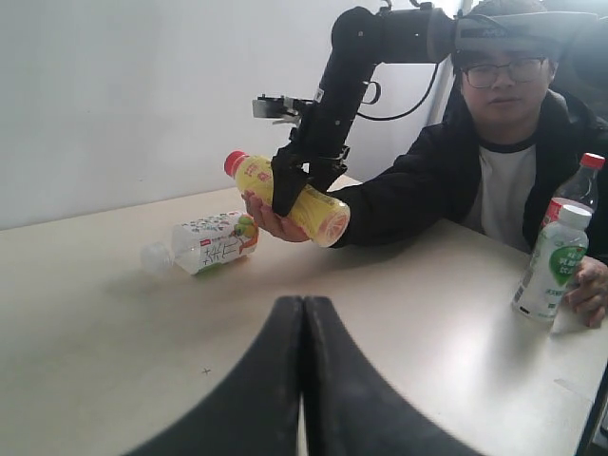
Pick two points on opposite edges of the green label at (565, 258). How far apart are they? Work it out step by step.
True size ≈ 4.9 cm
Edges: (555, 276), (573, 246)
Size in pixels = sqrt((573 - 555)^2 + (276 - 246)^2) = 35 px
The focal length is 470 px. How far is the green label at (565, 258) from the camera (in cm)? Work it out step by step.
Distance = focal length * true size / size in pixels = 470 * 4.9 / 35 = 65.8 cm
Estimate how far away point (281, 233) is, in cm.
60.5
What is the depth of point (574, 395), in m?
0.549
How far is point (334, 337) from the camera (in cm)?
9.3
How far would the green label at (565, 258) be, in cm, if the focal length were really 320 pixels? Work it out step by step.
Distance = focal length * true size / size in pixels = 320 * 4.9 / 35 = 44.8 cm
